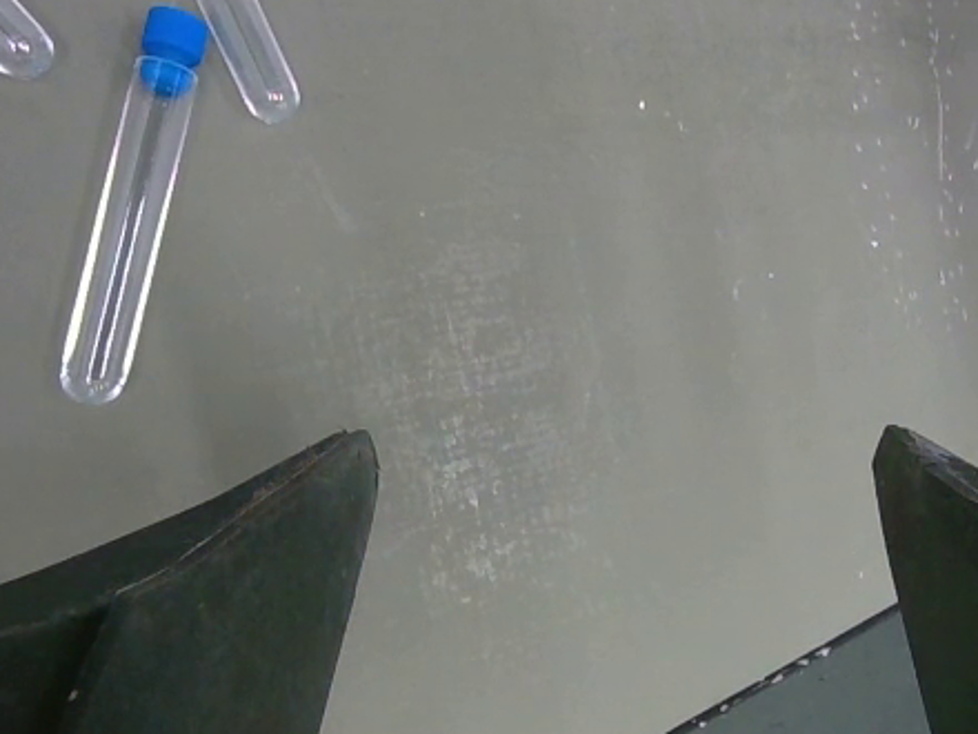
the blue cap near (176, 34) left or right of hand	Left.
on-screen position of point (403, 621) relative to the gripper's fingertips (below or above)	Below.
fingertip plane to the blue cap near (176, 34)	3.6 inches.
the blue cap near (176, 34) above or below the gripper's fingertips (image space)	Above.
